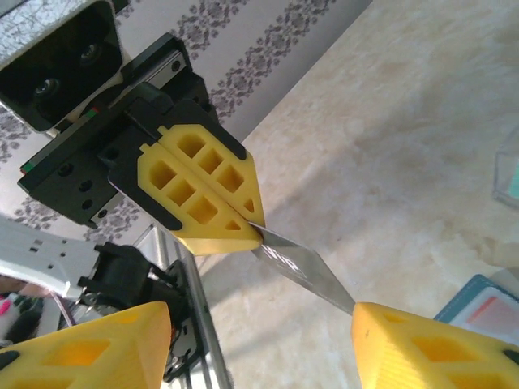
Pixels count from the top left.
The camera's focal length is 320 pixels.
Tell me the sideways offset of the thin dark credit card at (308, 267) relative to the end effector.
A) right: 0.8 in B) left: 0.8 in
A
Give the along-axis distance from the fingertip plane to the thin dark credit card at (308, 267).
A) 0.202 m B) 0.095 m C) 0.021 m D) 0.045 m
D
